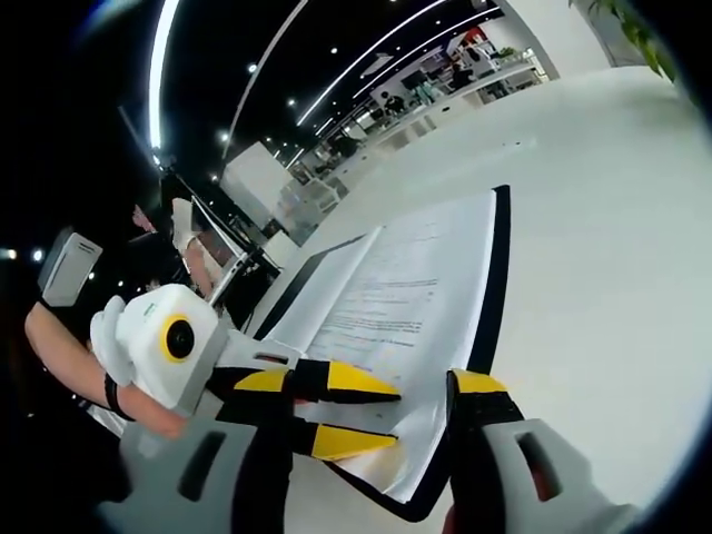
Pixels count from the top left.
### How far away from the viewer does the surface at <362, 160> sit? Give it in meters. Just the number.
2.506

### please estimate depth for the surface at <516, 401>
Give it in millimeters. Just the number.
92

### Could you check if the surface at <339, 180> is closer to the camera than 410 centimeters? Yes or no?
Yes

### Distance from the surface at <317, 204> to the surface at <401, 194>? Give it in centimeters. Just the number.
327.2

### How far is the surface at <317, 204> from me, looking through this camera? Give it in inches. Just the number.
138.2

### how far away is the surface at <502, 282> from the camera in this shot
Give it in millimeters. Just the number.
154

